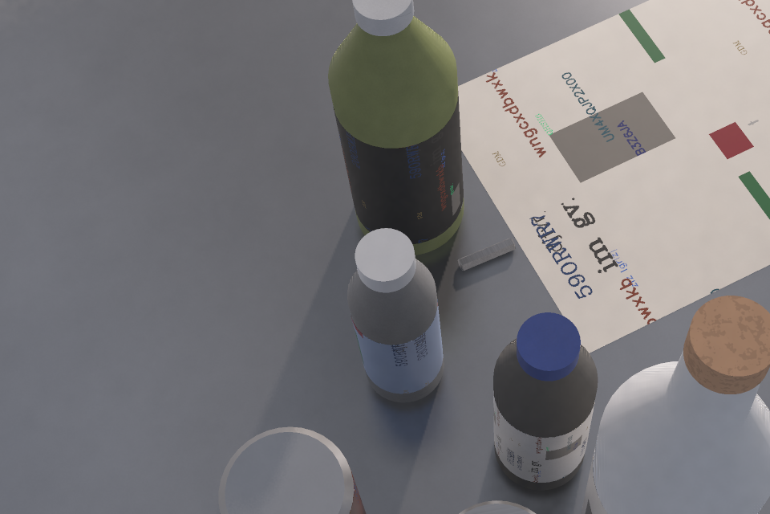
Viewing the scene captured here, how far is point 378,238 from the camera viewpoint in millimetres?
629

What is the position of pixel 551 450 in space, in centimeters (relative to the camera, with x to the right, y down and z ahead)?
(8.7, 10.0, 64.9)

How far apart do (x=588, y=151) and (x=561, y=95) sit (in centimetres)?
4.6

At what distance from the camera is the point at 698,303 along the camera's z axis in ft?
2.48

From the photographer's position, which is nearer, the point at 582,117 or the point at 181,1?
the point at 582,117

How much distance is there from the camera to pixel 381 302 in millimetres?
638

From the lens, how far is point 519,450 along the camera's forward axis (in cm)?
66.1

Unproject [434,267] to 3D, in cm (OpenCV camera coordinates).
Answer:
(3.1, 0.7, 78.3)

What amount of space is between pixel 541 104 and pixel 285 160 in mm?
174

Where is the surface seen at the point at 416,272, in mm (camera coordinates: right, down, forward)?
(16, 8, 641)

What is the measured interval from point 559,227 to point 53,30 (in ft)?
1.28

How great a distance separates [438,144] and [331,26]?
0.22m

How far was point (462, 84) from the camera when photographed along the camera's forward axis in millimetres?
844

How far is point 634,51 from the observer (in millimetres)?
845

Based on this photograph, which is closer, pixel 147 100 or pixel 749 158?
pixel 749 158

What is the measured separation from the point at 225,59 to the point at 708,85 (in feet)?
1.08

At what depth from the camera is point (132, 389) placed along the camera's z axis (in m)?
0.76

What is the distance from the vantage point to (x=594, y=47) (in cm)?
84.9

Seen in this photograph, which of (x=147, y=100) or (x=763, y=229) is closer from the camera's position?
(x=763, y=229)

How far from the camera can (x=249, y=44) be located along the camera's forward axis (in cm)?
87.5

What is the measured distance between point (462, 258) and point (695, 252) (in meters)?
0.14
